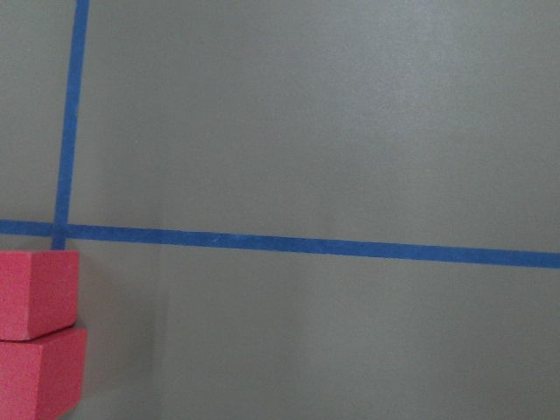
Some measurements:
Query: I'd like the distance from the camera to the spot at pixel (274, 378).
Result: 266 mm.
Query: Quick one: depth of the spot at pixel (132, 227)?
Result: 279 mm.
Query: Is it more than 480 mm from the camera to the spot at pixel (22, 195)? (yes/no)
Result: No.
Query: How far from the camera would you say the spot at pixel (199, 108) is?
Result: 282 mm.
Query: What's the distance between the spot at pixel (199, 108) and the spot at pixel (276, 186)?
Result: 77 mm.
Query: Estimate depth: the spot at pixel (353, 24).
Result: 280 mm.
